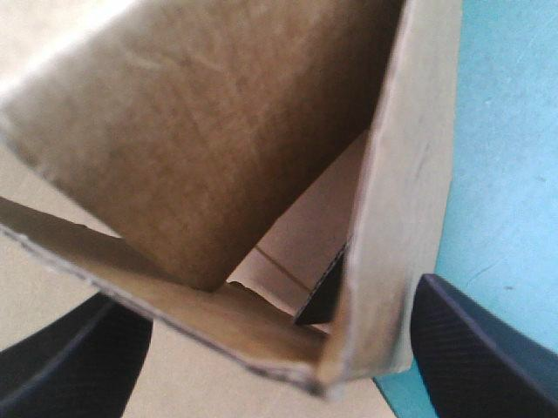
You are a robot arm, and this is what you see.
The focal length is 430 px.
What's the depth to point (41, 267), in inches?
12.6 inches
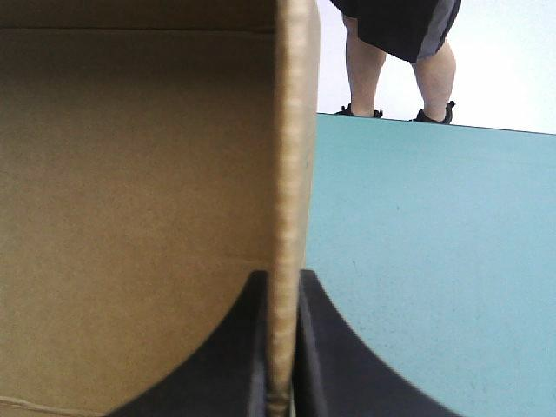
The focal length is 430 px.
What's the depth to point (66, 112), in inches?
7.4 inches
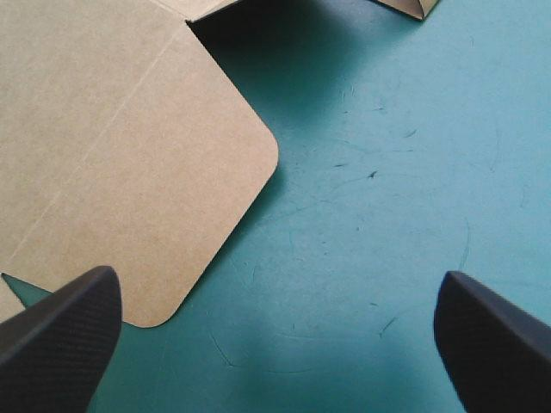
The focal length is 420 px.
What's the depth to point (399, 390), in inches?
7.7 inches
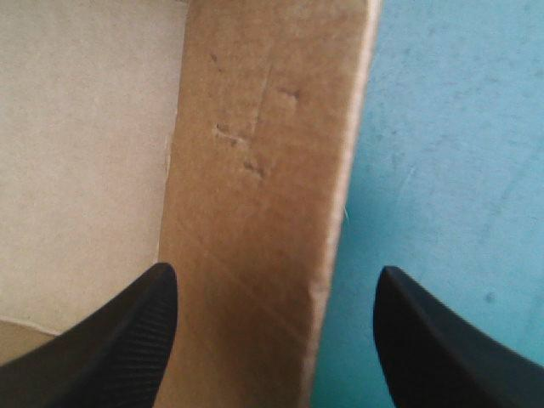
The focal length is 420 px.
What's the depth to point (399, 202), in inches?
7.7 inches
